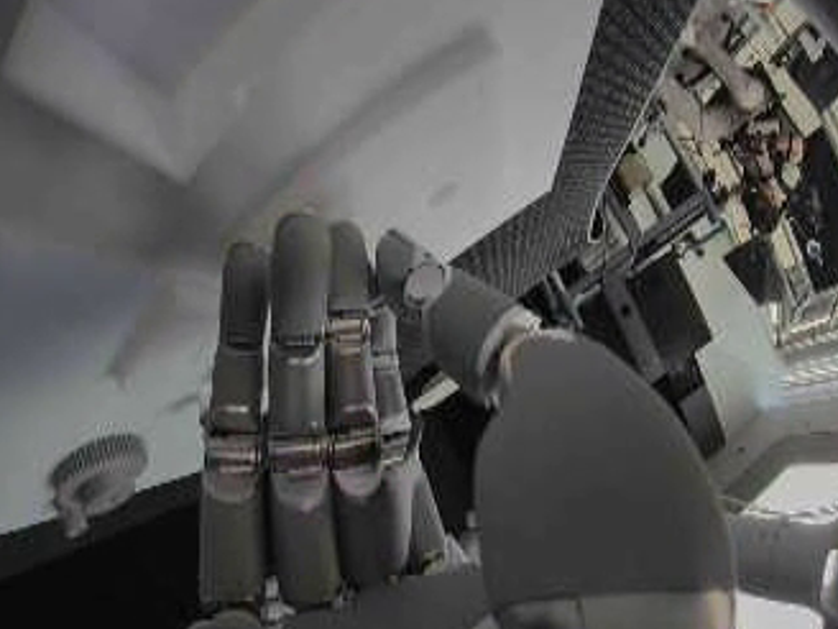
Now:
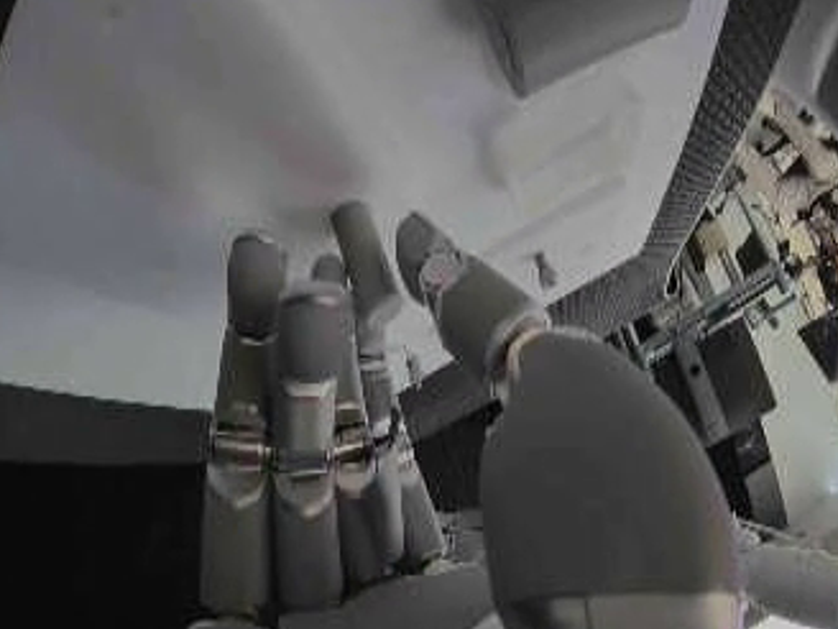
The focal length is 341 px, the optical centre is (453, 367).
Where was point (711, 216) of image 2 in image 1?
[634, 148]
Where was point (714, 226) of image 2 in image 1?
[637, 159]
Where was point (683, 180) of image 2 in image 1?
[612, 71]
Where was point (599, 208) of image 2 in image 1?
[454, 112]
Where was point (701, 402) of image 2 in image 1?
[633, 342]
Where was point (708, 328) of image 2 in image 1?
[637, 265]
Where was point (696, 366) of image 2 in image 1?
[626, 306]
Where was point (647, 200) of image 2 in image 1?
[554, 100]
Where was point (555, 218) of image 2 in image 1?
[355, 144]
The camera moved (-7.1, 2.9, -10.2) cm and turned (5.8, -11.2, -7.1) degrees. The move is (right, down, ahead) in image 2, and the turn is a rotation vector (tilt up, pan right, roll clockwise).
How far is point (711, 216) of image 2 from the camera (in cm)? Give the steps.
Match in image 1: (634, 148)
Lens distortion: too large to triangulate
Estimated depth ≈ 111.0 cm
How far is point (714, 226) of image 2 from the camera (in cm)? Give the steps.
Match in image 1: (637, 159)
Lens distortion: too large to triangulate
Estimated depth ≈ 112.7 cm
